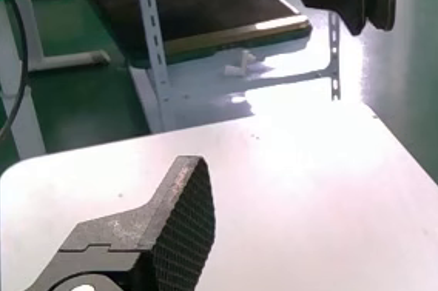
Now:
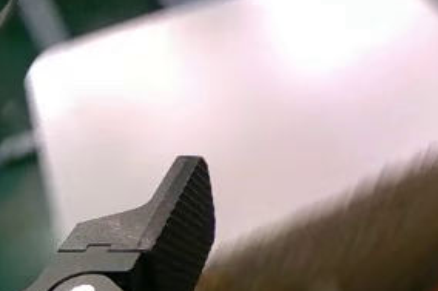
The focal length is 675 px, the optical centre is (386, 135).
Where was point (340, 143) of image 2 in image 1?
[302, 290]
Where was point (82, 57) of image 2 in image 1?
[57, 170]
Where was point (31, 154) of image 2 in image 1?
out of view
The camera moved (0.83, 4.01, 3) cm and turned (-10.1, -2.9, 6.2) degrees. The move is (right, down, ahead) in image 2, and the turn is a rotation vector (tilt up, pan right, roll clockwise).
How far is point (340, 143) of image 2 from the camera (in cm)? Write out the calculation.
Same point in image 1: (302, 290)
Lens distortion: small
Corrected for the turn = (302, 290) rotated by (10.1, 2.9, -6.2) degrees = (349, 174)
Parallax in y = 174 - 143 = 31 px
Pixels from centre = 174 - 135 = 39 px
Depth = (focal length × move down - pixels from centre × move ahead) / parallax = (675 × 4.01 - 39 × 3) / 31 = (2706.75 - 117) / 31 = 2589.75 / 31 = 83.5 cm
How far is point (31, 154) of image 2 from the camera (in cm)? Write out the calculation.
Same point in image 1: out of view, so can't triangulate
Depth by eye ≈ 191.9 cm
